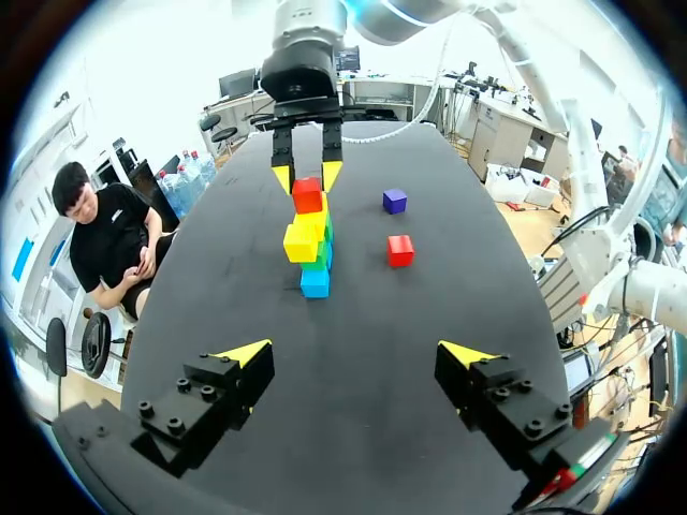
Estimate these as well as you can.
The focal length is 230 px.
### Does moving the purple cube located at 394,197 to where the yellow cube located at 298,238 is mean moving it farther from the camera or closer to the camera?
closer

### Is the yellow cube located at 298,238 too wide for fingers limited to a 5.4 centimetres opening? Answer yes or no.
no

